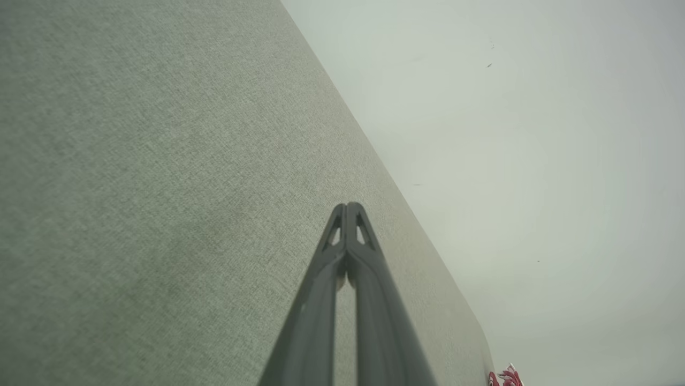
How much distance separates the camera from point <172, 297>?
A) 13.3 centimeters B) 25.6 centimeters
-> A
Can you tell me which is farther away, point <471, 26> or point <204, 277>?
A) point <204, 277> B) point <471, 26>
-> B
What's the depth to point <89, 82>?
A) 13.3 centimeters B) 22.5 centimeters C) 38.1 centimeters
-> A
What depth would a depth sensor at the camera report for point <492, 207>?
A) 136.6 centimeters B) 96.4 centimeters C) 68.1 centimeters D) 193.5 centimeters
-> C
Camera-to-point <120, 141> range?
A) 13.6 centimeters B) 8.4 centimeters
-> A
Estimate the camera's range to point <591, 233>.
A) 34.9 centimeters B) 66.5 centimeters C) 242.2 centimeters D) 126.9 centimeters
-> B
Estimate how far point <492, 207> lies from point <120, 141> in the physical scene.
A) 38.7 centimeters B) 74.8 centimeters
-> B
